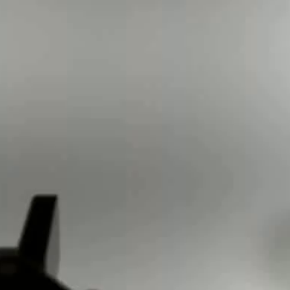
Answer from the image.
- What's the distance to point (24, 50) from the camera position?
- 23.4 in
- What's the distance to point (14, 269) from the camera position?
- 4.5 in
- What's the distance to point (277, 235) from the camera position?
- 23.7 in
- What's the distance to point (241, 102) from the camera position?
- 22.5 in
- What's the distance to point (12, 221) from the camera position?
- 25.7 in
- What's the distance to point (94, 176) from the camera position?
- 24.4 in
